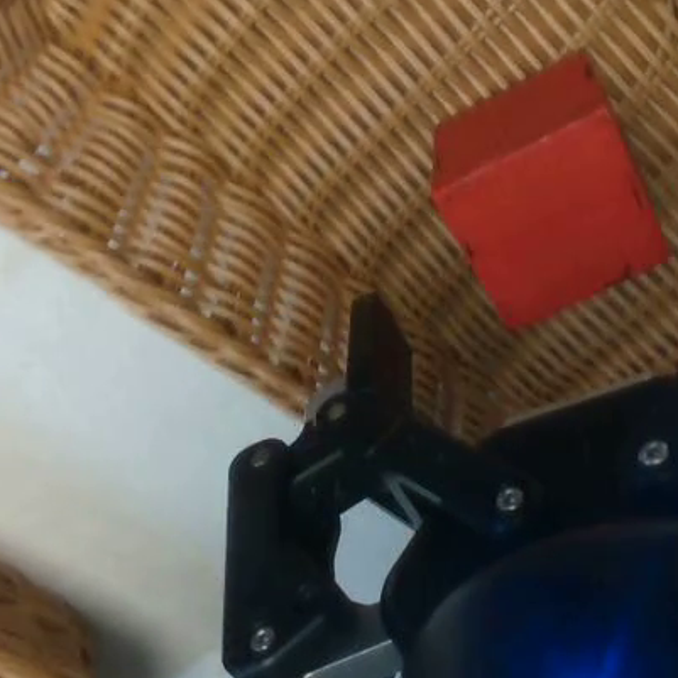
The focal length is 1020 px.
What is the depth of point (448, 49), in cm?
30.2
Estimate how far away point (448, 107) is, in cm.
31.1
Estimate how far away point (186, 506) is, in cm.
42.9
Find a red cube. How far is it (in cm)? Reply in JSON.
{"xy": [548, 191], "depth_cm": 26.5}
